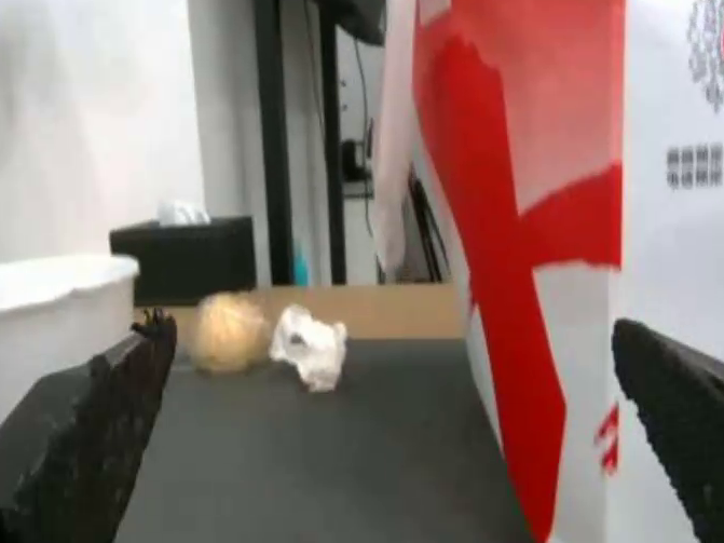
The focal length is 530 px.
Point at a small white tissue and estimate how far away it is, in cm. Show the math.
Location: (306, 342)
Opposite edges: (273, 336), (342, 363)
Apparent size = sqrt((342 - 273)^2 + (363 - 336)^2) = 74 px
Actual size ≈ 7.2 cm
Depth = focal length * actual size / apparent size = 530 * 7.2 / 74 = 51.6 cm
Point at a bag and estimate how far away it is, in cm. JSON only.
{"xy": [638, 126], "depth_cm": 19.4}
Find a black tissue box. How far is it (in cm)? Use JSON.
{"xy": [188, 261], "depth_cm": 84.1}
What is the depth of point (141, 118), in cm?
94.2
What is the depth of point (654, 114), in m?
0.192
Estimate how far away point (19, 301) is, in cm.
59.6
